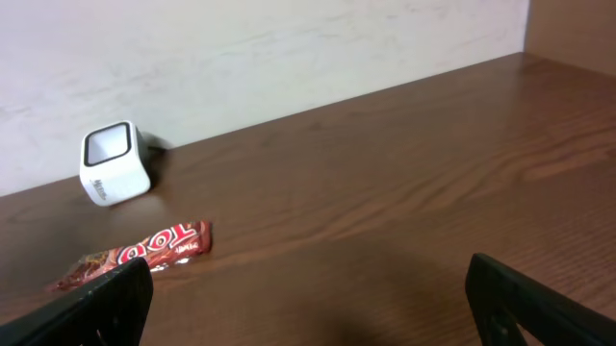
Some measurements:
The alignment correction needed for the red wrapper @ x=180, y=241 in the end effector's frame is 5.4 in left and 5.5 in down.
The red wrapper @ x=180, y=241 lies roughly 11.1 in from the fingertips.
